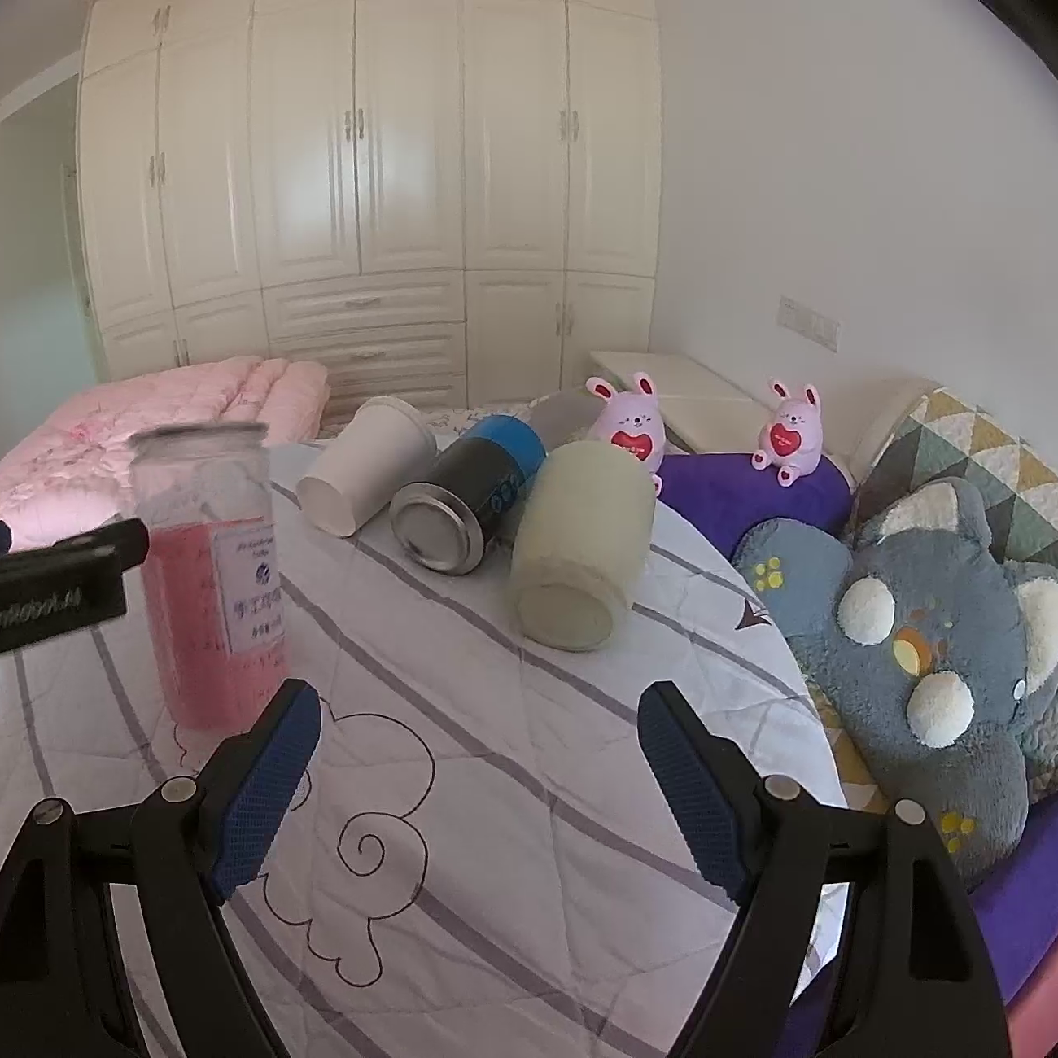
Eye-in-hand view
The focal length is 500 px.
> In the real world, how wide is the pale green cup @ (x=580, y=546)?
[A] 6.9 centimetres [B] 12.5 centimetres
[A]
> depth check: the white paper cup @ (x=369, y=465) vs the black-and-blue can-shaped cup @ (x=474, y=497), which is farther
[A] the black-and-blue can-shaped cup [B] the white paper cup
[B]
> Need depth of the pale green cup @ (x=580, y=546) from the camera.
[A] 2.8 centimetres [B] 11.5 centimetres [C] 5.7 centimetres [D] 23.3 centimetres
[D]
